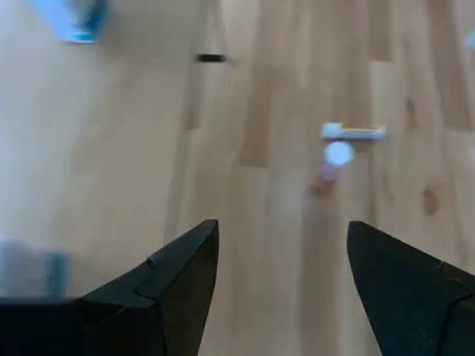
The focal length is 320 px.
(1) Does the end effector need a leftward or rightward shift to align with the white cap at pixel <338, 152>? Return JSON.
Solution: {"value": "right"}
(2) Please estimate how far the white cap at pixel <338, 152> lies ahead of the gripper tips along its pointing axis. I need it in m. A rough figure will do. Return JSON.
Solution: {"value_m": 0.23}
